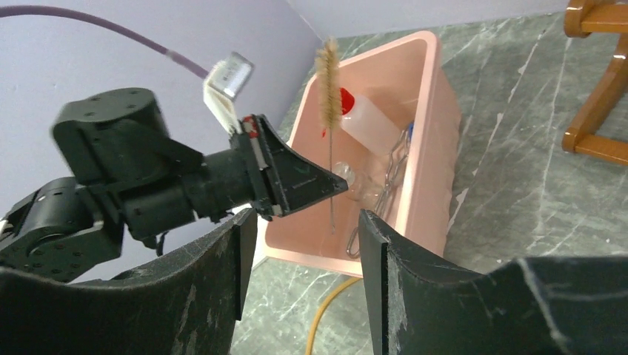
**If the gripper's lateral error is its position minus the red-capped wash bottle seen at (367, 125)'s, with rightward positive in the camera view, is that error negative or positive?**
negative

**Were the red-capped wash bottle seen at (367, 125) dragged directly away from the gripper, would it drift right or left in this view?**
right

